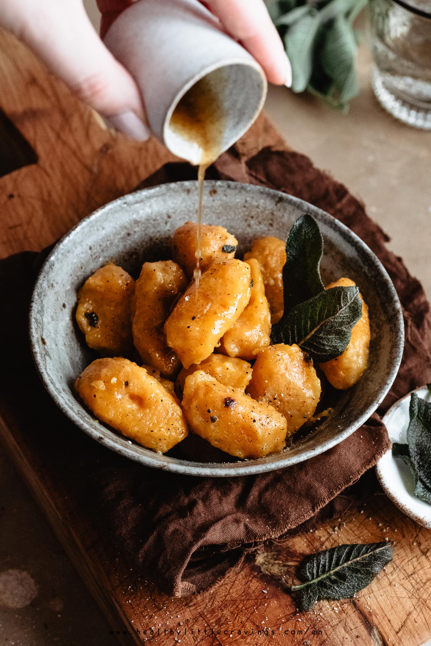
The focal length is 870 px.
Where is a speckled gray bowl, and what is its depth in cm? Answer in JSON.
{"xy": [151, 241], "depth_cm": 44.8}
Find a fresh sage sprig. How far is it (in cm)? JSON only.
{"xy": [317, 301], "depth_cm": 39.6}
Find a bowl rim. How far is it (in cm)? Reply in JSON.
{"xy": [186, 464], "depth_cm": 37.1}
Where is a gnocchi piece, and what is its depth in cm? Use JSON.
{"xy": [156, 312], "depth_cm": 39.9}
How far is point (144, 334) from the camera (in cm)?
39.7
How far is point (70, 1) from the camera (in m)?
0.33
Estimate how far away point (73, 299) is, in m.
0.42
